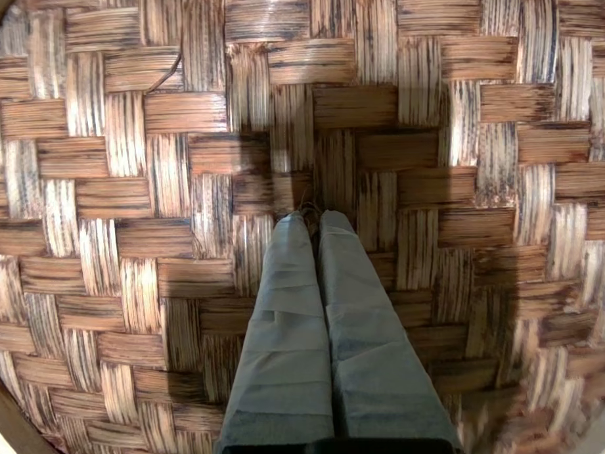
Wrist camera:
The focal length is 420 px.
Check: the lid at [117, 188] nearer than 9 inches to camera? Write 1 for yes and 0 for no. 1
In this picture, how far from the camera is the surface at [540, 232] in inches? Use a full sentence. Measured from the camera, the surface at [540, 232] is 5.4 inches away.
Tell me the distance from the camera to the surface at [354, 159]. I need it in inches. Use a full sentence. Relative to the camera, the surface at [354, 159] sits at a depth of 5.2 inches.
